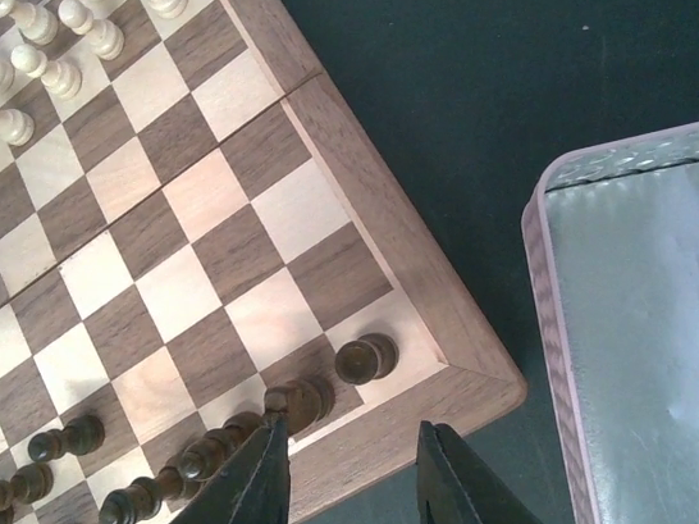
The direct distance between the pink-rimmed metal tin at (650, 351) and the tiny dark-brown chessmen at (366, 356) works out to 10.6 cm.
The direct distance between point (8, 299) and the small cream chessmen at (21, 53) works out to 10.7 cm.
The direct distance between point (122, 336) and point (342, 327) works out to 9.6 cm.
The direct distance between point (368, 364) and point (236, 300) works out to 7.0 cm.
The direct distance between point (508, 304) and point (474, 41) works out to 10.9 cm.
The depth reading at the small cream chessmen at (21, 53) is 20.3 cm.
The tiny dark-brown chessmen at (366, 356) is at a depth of 15.0 cm.
